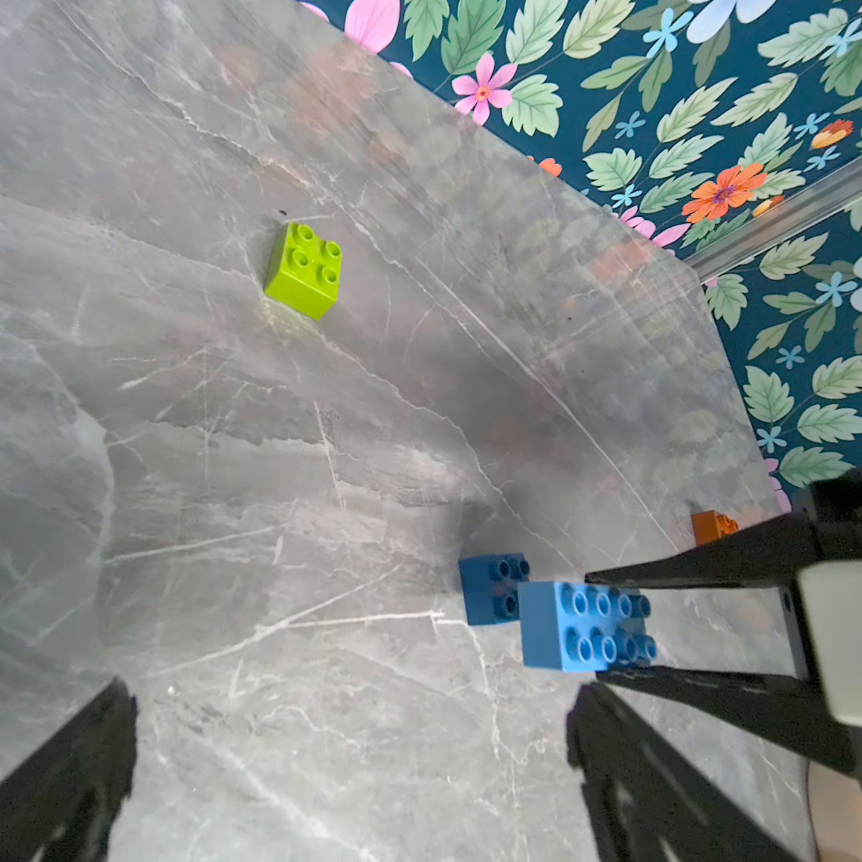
Q1. Q: fingertip offset to the lime brick seen at (304,267) in gripper frame? No need to be exact. Reply in plain English.
A1. The fingertips need to go 3 cm left, 5 cm up and 18 cm forward.

Q2. Can you tell me the distance from the gripper's fingers to the light-blue studded plastic brick seen at (582,623)? No need to be exact. Reply in plain English.
A2. 13 cm in a straight line.

